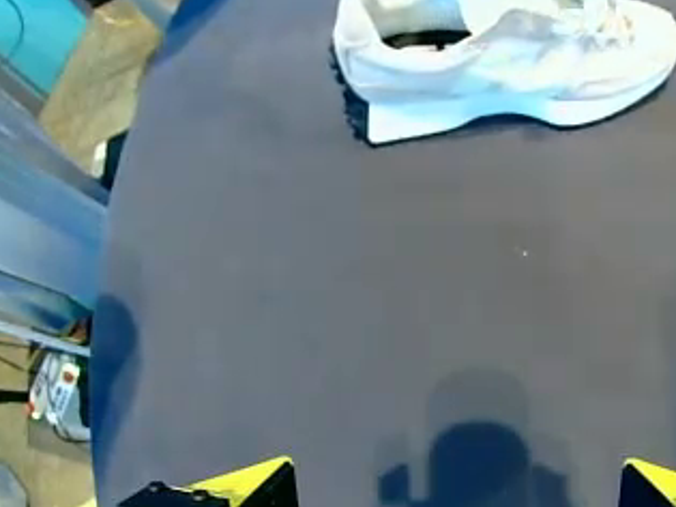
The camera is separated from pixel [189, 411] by 0.343 metres.
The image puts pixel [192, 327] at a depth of 0.364 metres.
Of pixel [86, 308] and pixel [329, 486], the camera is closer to pixel [329, 486].
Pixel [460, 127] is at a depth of 0.346 metres.
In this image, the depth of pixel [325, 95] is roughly 0.398 metres.
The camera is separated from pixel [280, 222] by 0.367 metres.
